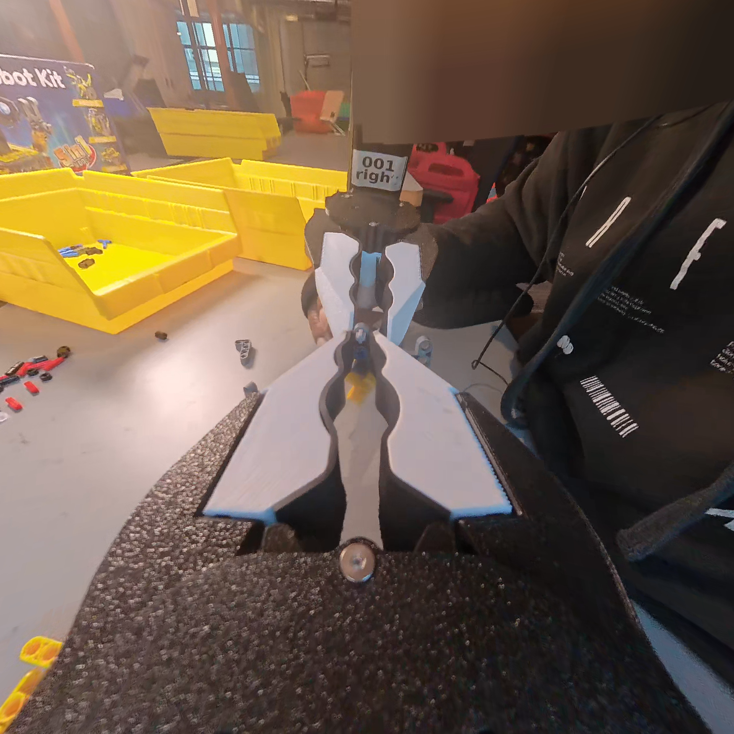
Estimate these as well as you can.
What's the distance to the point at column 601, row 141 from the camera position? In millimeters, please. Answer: Around 265 mm
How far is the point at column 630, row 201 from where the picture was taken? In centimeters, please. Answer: Around 21.0 cm
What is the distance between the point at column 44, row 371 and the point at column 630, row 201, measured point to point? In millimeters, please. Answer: Around 482 mm
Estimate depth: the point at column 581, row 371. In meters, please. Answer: Around 0.213 m
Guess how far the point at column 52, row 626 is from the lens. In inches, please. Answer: Around 5.6 in
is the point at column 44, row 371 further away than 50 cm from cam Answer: No
